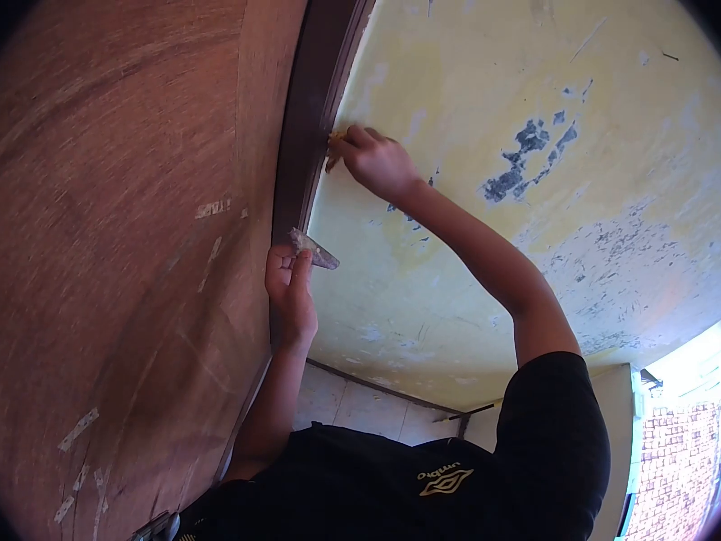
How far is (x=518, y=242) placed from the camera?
19.02 inches

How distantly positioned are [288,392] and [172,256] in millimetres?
252

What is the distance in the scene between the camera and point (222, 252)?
39.0cm

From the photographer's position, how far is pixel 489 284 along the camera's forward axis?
38.0 centimetres

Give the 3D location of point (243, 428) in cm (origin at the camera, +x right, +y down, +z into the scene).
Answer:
(-18.5, 24.6, 35.6)

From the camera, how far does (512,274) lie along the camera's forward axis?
1.179 ft

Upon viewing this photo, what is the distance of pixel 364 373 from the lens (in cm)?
130.8

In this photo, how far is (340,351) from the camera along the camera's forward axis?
118.9cm

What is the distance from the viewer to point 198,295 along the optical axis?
359mm

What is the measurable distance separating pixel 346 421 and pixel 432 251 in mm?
1147

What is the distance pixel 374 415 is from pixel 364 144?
1429 millimetres

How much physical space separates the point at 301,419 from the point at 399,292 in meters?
0.98

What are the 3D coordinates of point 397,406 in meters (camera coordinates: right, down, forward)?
(0.220, 0.796, 1.483)

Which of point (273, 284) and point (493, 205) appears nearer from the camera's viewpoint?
point (273, 284)

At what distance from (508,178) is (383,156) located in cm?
21.9

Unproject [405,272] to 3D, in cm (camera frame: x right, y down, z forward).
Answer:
(10.6, 0.5, 66.0)

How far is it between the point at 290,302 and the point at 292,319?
0.02 m

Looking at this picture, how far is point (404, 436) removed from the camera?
1367 mm

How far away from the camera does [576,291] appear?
0.52m
